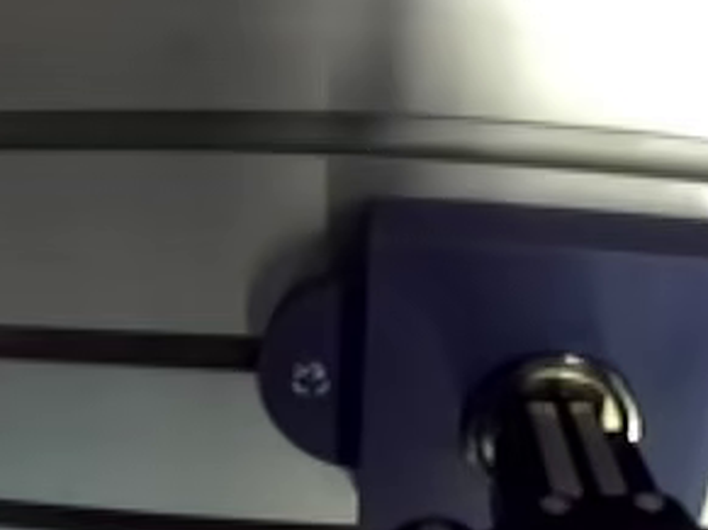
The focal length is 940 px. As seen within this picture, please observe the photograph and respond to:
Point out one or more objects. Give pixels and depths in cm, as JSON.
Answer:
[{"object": "bearing", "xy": [482, 416], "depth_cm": 17.3}, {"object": "screw", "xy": [312, 375], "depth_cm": 19.3}]

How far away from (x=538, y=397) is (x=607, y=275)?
0.026m

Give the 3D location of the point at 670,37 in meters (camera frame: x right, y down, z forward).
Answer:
(0.062, -0.046, 0.174)

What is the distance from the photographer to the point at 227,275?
7.76 inches

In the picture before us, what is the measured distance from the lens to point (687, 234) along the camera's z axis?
0.578 ft

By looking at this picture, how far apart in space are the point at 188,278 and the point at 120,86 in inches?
1.71

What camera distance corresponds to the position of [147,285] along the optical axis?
0.651ft

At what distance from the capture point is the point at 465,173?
18.7 cm

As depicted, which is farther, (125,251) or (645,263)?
(125,251)

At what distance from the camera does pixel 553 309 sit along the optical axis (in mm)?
169

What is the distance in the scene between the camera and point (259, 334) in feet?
0.663

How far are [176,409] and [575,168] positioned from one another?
103mm

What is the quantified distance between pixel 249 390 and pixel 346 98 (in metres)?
0.069

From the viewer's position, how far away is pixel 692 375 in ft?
0.567

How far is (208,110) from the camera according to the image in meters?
0.189

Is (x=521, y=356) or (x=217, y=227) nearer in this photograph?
(x=521, y=356)

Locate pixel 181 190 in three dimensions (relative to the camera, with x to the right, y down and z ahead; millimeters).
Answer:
(-36, -15, 190)
